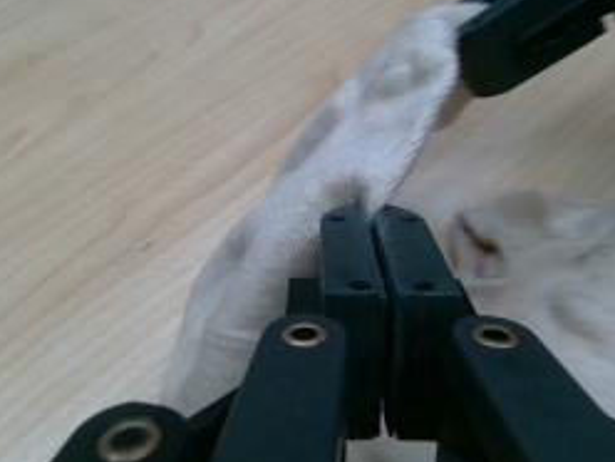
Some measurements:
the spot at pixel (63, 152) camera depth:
10 inches
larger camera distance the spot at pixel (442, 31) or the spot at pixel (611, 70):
the spot at pixel (611, 70)
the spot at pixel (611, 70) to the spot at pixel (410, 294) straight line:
10 inches
